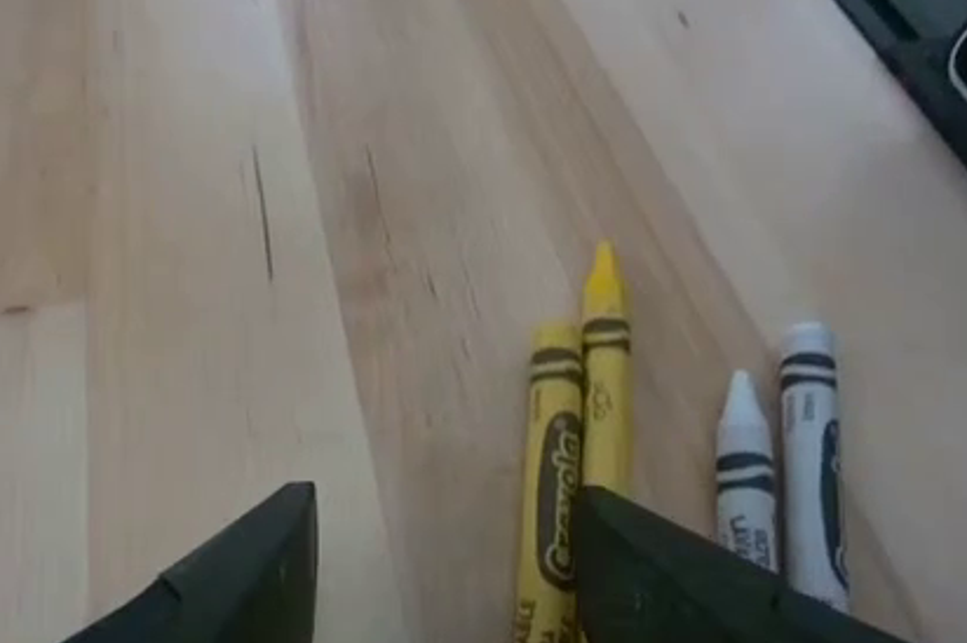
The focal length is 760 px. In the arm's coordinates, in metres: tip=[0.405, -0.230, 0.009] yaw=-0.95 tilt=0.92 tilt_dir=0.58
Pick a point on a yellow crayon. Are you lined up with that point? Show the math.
Yellow crayon: at (545, 580)
Spot straight below the gripper: (439, 542)
Offset right in the picture: about 0.014 m
Offset up in the picture: about -0.008 m
Picture right, in the arm's axes = (cos(yaw), sin(yaw)) = (cos(-0.95), sin(-0.95)) = (0.582, -0.813)
Picture up, in the arm's axes = (-sin(yaw), cos(yaw)) = (0.813, 0.582)
Move = offset right * picture right + offset up * picture up = 0.014 * (0.582, -0.813) + (-0.008) * (0.813, 0.582) = (0.002, -0.016) m
New position = tip + move = (0.405, -0.230) + (0.002, -0.016) = (0.407, -0.246) m
Distance to move = sqrt(0.002^2 + (-0.016)^2) = 0.016 m
Lined up (within 0.02 m)? 0.016 < 0.02, so yes
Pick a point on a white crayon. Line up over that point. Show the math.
White crayon: at (806, 369)
Spot straight below the gripper: (439, 542)
Offset right in the picture: about 0.062 m
Offset up in the picture: about 0.028 m
Picture right, in the arm's axes = (cos(yaw), sin(yaw)) = (cos(-0.95), sin(-0.95)) = (0.582, -0.813)
Picture up, in the arm's axes = (-sin(yaw), cos(yaw)) = (0.813, 0.582)
Move = offset right * picture right + offset up * picture up = 0.062 * (0.582, -0.813) + 0.028 * (0.813, 0.582) = (0.059, -0.034) m
New position = tip + move = (0.405, -0.230) + (0.059, -0.034) = (0.464, -0.264) m
Distance to move = sqrt(0.059^2 + (-0.034)^2) = 0.068 m
Lined up to begin with (within 0.02 m)? 0.068 >= 0.02, so no
